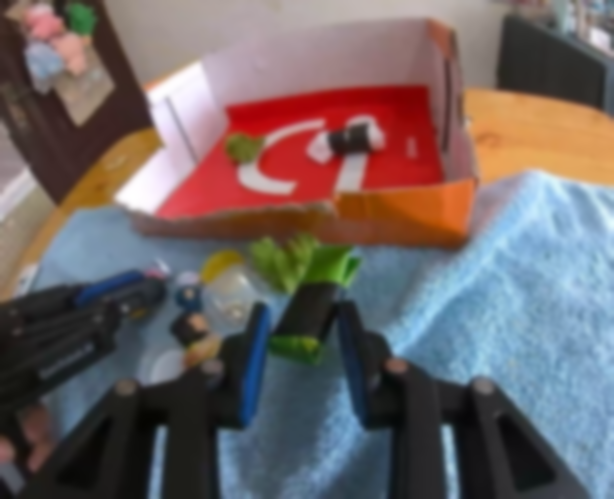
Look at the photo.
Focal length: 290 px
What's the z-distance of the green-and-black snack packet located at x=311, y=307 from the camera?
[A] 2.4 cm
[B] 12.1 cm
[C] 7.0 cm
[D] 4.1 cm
B
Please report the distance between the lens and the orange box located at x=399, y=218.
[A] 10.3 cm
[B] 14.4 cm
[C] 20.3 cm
B
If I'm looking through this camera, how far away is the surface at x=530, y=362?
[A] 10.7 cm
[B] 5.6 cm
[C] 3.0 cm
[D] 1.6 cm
A
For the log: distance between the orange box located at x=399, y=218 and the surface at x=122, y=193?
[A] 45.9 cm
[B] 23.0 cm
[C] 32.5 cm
B
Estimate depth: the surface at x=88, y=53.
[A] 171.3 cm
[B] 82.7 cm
B
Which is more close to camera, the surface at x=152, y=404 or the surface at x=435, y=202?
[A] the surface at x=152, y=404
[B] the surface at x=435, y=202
A
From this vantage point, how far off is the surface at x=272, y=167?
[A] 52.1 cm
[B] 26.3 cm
B
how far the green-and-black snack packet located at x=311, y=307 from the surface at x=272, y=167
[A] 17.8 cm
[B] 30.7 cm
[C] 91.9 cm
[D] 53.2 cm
A
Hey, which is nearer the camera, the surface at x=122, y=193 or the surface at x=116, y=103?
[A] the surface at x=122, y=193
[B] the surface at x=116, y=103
A
